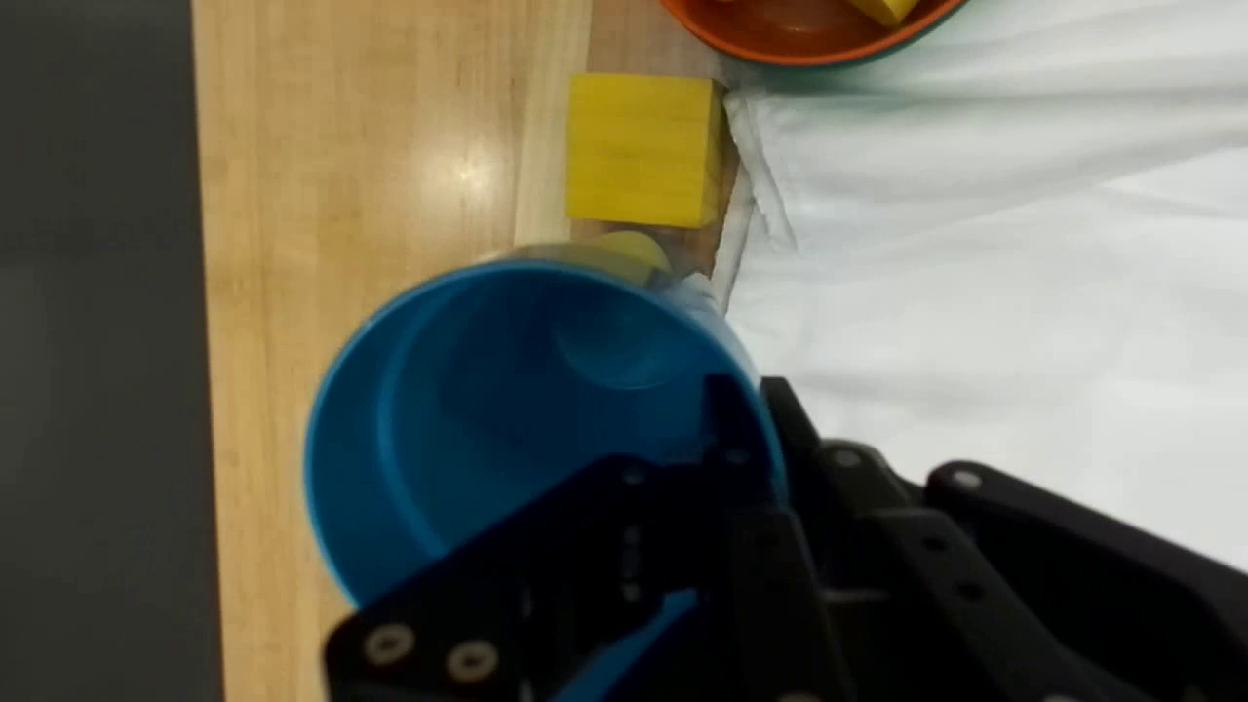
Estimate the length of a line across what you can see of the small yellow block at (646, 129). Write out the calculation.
True size ≈ 5.0 cm
Edge pixels: (641, 224), (650, 76)
Size in pixels = √((650 - 641)² + (224 - 76)²) = 148 px
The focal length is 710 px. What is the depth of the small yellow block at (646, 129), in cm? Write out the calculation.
Distance from the camera = focal length · true size / size in pixels = 710 · 5.0 / 148 = 24.0 cm
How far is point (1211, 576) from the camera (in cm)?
9.8
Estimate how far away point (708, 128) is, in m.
0.245
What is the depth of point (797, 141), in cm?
26.4
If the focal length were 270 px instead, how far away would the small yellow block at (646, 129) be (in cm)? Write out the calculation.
Distance from the camera = focal length · true size / size in pixels = 270 · 5.0 / 148 = 9.1 cm
